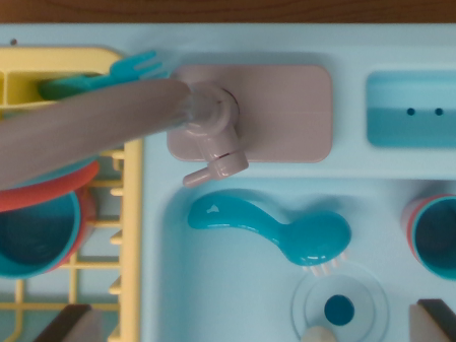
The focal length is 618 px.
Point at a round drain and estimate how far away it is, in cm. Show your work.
Position in the image: (338, 310)
Edges: (328, 299), (350, 321)
Apparent size = sqrt((350 - 328)^2 + (321 - 299)^2) = 31 px
Real size ≈ 1.8 cm
Depth = focal length * real size / apparent size = 618 * 1.8 / 31 = 35.9 cm
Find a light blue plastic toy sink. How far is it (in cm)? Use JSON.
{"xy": [263, 58], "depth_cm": 32.9}
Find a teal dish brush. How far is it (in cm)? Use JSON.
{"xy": [270, 225], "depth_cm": 36.8}
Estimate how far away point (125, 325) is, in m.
0.32
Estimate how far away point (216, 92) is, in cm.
27.8
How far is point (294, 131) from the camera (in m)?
0.31
